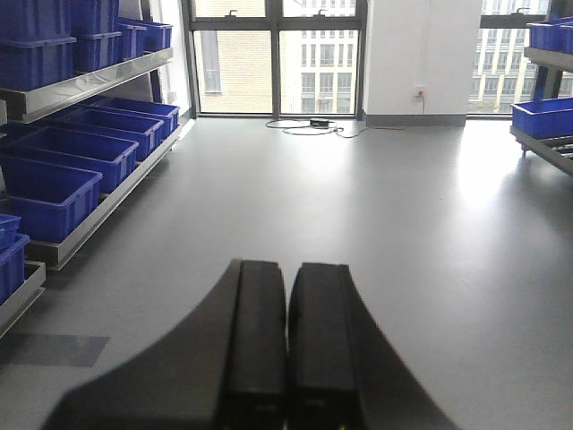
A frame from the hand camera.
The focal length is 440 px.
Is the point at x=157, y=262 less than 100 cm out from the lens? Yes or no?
no
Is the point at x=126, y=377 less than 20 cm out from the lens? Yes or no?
yes
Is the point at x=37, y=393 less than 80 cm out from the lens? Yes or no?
no
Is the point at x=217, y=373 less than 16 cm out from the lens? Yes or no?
yes
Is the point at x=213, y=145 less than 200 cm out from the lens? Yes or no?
no
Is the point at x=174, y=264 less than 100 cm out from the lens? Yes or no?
no
